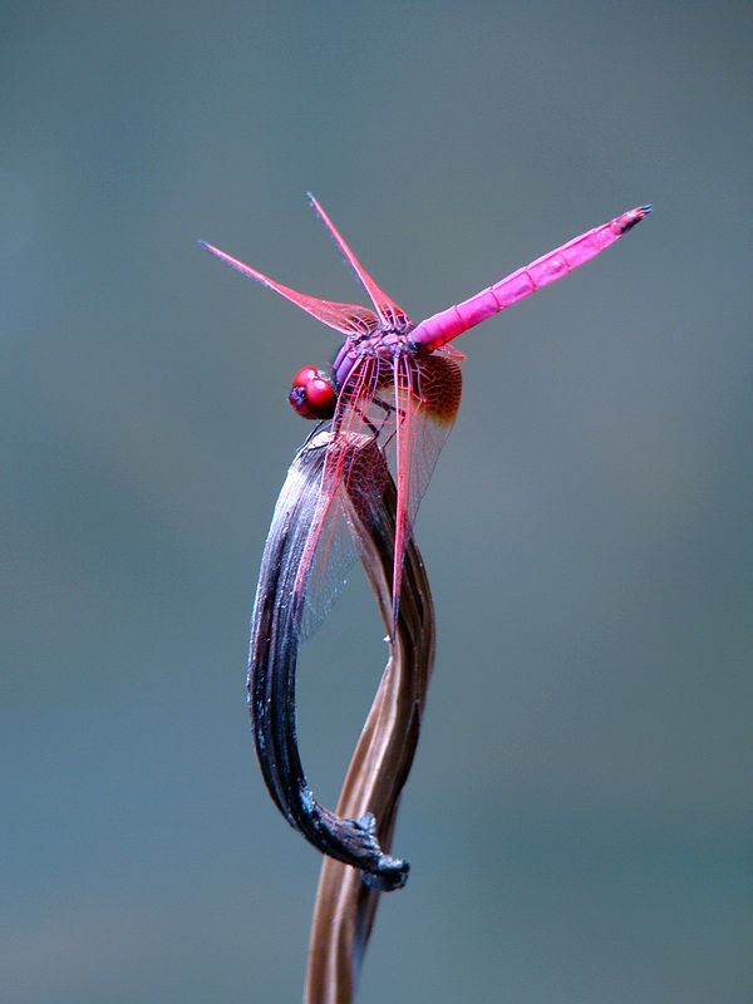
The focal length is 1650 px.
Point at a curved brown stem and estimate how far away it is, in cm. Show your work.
Pixel: (283, 655)
Endpoints: (324, 433), (335, 859)
Size in pixels = sqrt((335 - 324)^2 + (859 - 433)^2) = 426 px
Actual size: about 3.3 cm
Depth = focal length * actual size / size in pixels = 1650 * 3.3 / 426 = 12.8 cm
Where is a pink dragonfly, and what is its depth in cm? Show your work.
Pixel: (392, 398)
Endpoints: (294, 601), (640, 206)
Size in pixels = sqrt((640 - 294)^2 + (601 - 206)^2) = 525 px
Actual size: about 4.3 cm
Depth = focal length * actual size / size in pixels = 1650 * 4.3 / 525 = 13.5 cm
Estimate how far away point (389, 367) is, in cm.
13.5
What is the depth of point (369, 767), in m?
0.136
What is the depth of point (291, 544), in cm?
13.0
